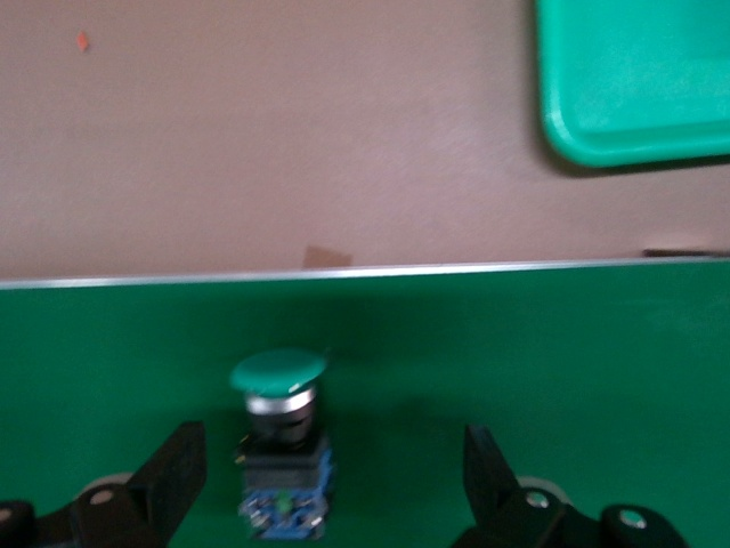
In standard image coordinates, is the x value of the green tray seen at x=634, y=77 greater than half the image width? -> yes
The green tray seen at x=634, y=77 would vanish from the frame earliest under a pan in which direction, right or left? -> left
